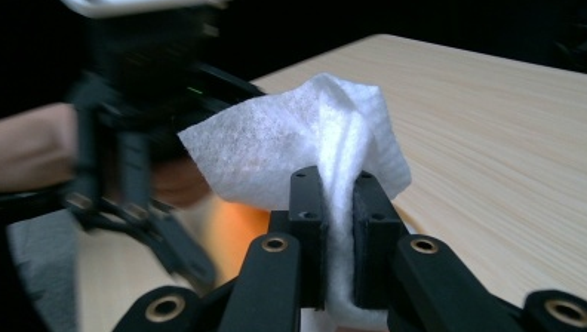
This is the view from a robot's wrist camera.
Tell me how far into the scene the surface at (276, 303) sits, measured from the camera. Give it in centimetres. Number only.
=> 5.2
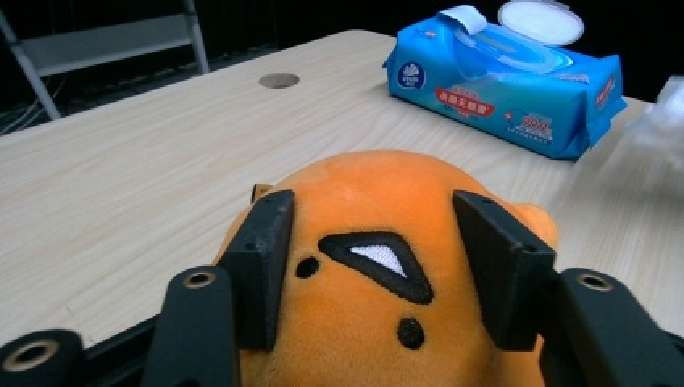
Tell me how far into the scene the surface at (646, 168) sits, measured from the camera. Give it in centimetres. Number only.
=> 29.6
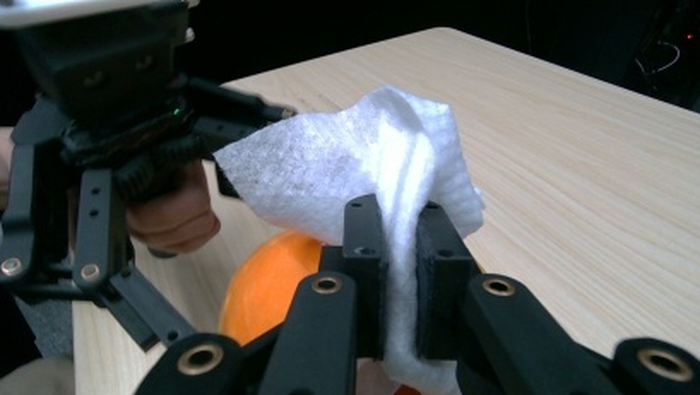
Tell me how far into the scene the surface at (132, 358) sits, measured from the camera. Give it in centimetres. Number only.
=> 22.2
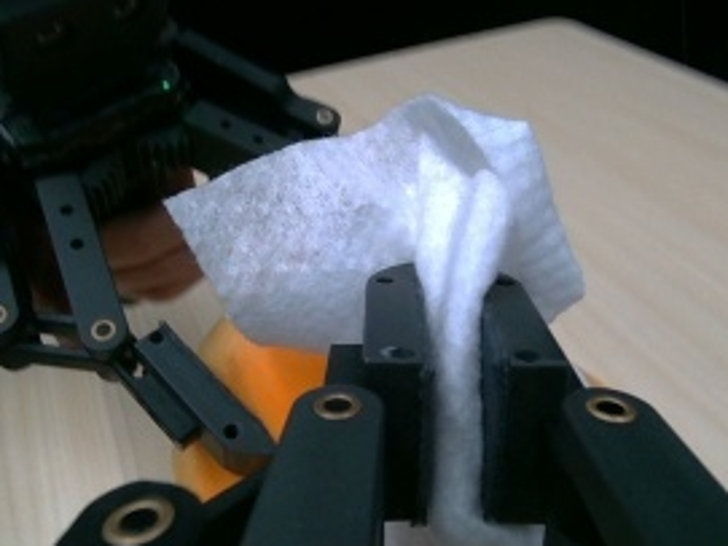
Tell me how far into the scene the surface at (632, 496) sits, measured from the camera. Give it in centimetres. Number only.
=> 5.4
